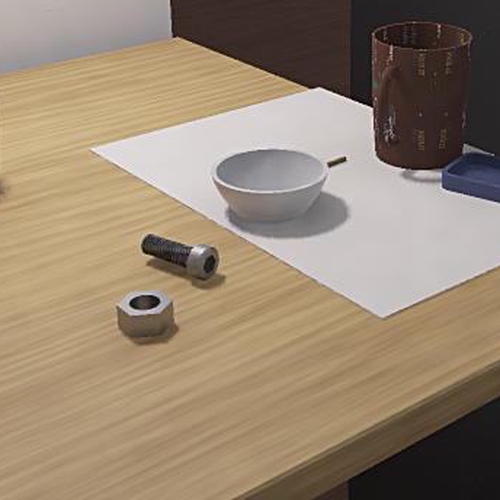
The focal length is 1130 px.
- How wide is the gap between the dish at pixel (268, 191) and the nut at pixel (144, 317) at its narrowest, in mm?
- approx. 133 mm
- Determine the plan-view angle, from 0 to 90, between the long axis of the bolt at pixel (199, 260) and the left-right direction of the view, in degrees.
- approx. 38 degrees
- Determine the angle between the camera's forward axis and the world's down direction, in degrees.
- approx. 63 degrees
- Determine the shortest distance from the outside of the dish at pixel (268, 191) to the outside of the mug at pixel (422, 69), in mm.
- approx. 62 mm
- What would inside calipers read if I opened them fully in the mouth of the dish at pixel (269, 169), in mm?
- approx. 87 mm
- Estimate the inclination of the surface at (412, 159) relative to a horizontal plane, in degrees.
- approx. 85 degrees
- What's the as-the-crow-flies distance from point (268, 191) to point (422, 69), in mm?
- approx. 167 mm
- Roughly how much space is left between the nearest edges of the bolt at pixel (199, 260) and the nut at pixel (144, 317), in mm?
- approx. 42 mm
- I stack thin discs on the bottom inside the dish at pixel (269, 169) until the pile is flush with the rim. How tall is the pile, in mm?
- approx. 31 mm
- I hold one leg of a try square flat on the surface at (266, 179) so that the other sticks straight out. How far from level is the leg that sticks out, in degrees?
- approx. 33 degrees
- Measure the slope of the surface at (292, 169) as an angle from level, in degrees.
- approx. 63 degrees
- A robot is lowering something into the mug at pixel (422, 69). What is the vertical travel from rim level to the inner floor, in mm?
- approx. 107 mm
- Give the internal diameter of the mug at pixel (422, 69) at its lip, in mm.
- approx. 84 mm
